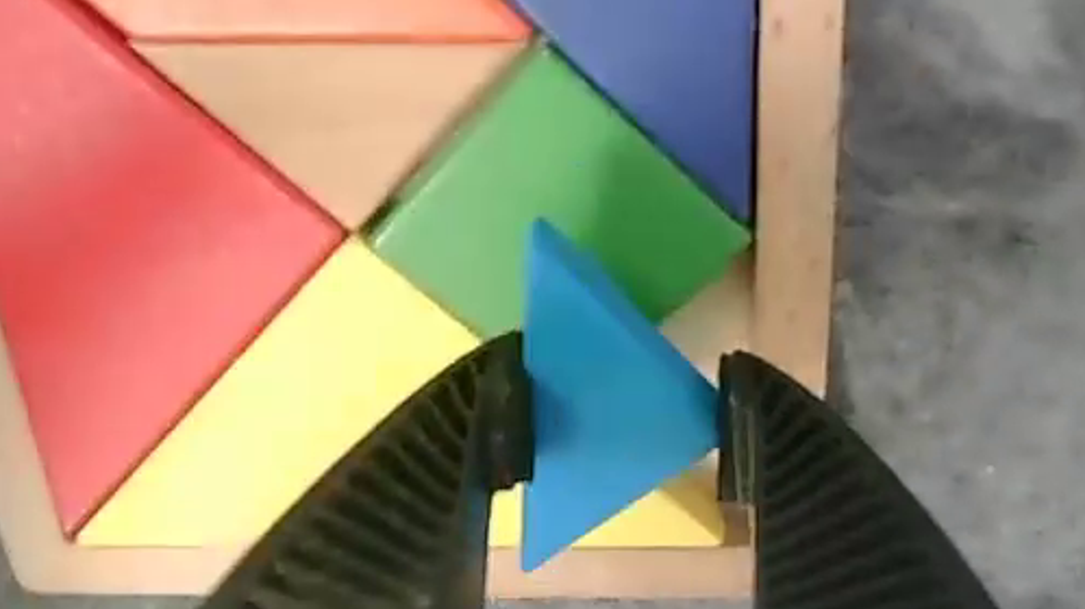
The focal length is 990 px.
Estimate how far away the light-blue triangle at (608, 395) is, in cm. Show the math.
True span ≈ 2.2 cm
Endpoints: (532, 395), (713, 397)
Span in pixels = √((713 - 532)² + (397 - 395)²) = 181 px
Depth = focal length · true span / span in pixels = 990 · 2.2 / 181 = 12.0 cm
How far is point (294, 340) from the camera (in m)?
0.143
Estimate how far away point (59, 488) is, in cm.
15.3
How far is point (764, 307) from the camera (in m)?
0.137
